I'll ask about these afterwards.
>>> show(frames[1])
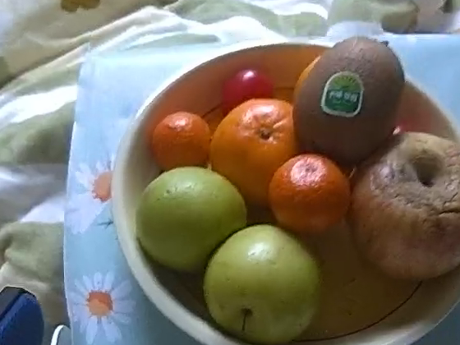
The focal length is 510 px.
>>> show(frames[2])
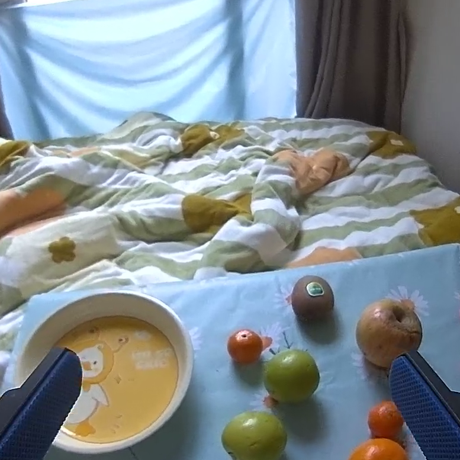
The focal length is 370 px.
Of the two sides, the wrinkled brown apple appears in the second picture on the right.
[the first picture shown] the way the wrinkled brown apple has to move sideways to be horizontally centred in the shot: left.
